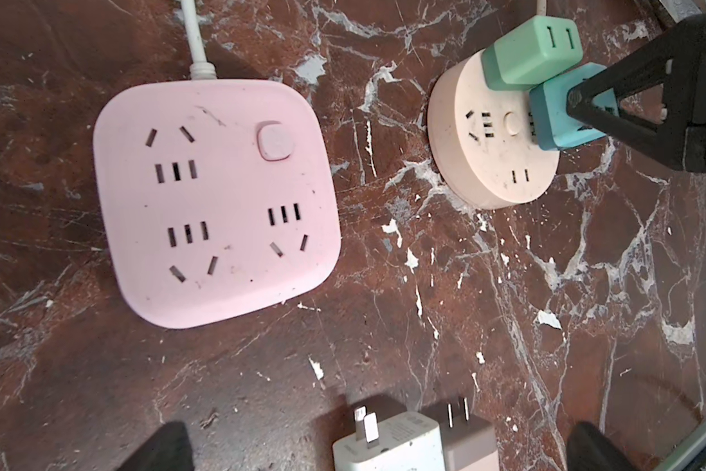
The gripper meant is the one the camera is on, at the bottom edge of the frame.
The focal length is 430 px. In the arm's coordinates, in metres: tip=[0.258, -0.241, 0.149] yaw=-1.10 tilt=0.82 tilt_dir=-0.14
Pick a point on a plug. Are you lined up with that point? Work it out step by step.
Plug: at (560, 132)
Where the gripper would land if lowered straight down: (228, 361)
Gap right in the picture: about 0.187 m
Gap up in the picture: about 0.125 m
Picture right, in the arm's axes = (cos(yaw), sin(yaw)) = (cos(-1.10), sin(-1.10)) = (0.454, -0.891)
Picture up, in the arm's axes = (-sin(yaw), cos(yaw)) = (0.891, 0.454)
Move = gap right * picture right + gap up * picture up = 0.187 * (0.454, -0.891) + 0.125 * (0.891, 0.454) = (0.196, -0.110) m
New position = tip + move = (0.258, -0.241) + (0.196, -0.110) = (0.454, -0.351) m
Distance to move = sqrt(0.196^2 + (-0.110)^2) = 0.225 m
Lined up (within 0.02 m)? 0.225 >= 0.02, so no
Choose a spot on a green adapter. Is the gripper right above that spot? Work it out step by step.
Green adapter: at (538, 49)
Where the gripper would land if lowered straight down: (228, 361)
Gap right in the picture: about 0.145 m
Gap up in the picture: about 0.159 m
Picture right, in the arm's axes = (cos(yaw), sin(yaw)) = (cos(-1.10), sin(-1.10)) = (0.454, -0.891)
Picture up, in the arm's axes = (-sin(yaw), cos(yaw)) = (0.891, 0.454)
Move = gap right * picture right + gap up * picture up = 0.145 * (0.454, -0.891) + 0.159 * (0.891, 0.454) = (0.207, -0.057) m
New position = tip + move = (0.258, -0.241) + (0.207, -0.057) = (0.465, -0.298) m
Distance to move = sqrt(0.207^2 + (-0.057)^2) = 0.215 m
Lined up (within 0.02 m)? 0.215 >= 0.02, so no
